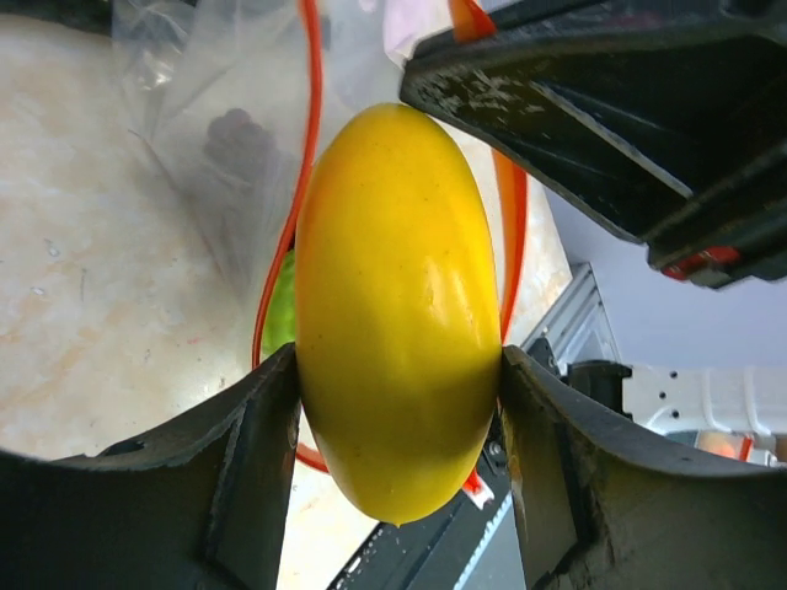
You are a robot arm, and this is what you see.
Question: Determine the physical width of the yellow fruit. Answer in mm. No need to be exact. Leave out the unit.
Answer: 51

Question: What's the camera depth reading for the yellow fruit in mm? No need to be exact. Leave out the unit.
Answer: 109

